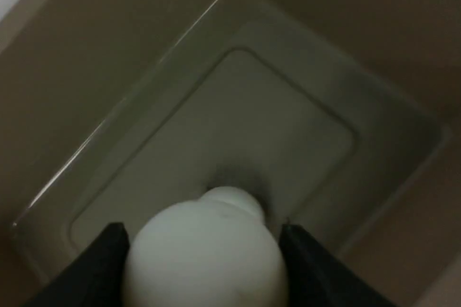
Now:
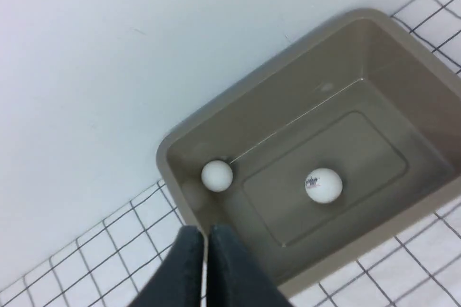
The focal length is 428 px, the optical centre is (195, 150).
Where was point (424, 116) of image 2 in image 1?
[364, 31]
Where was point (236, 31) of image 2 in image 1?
out of view
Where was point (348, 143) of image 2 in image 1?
[238, 116]
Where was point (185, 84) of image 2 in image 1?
out of view
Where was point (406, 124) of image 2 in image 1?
[332, 54]
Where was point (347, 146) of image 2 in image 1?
[237, 122]
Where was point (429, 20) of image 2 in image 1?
out of view
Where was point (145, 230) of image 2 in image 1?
out of view
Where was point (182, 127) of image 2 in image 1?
out of view
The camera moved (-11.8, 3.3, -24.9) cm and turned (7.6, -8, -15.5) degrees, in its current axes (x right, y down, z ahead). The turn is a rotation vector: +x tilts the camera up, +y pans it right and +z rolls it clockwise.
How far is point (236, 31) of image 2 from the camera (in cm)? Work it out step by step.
Match in image 1: out of view, so can't triangulate
Depth ~ 43.8 cm
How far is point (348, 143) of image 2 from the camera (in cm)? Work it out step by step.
Match in image 1: (238, 116)
Lens distortion: small
Without the rotation = (238, 116) rotated by (-7.6, 8, 15.5) degrees = (299, 193)
Shift in y = 193 - 143 = 50 px
Pixels from centre = 193 - 150 = 43 px
Depth = (focal length * move down - pixels from centre * move ahead) / shift = (428 * 3.3 - 43 * (-24.9)) / 50 = (1412.4 - (-1070.7)) / 50 = 2483.1 / 50 = 49.7 cm
